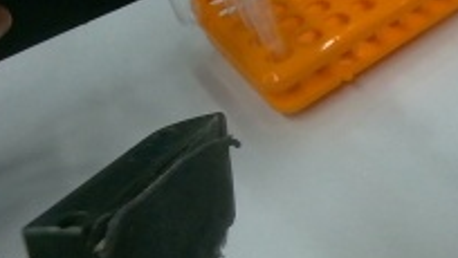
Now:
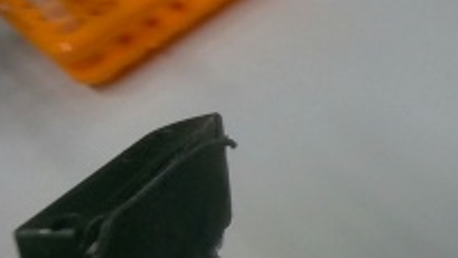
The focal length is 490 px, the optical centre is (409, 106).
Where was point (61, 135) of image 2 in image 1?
[255, 162]
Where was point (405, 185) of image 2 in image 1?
out of view
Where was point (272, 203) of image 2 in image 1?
out of view
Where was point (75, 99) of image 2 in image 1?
[266, 125]
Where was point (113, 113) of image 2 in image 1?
[304, 145]
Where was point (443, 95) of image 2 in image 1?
out of view
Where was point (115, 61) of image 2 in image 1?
[311, 92]
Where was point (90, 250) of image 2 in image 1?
on the gripper
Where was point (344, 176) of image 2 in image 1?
out of view
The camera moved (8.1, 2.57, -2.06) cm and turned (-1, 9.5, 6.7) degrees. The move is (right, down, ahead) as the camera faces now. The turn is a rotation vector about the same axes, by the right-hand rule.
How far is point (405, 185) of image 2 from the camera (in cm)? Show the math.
In image 1: out of view, so can't triangulate
Estimated depth ≈ 27.7 cm
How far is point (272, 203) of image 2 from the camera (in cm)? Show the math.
In image 1: out of view, so can't triangulate
Estimated depth ≈ 27.4 cm
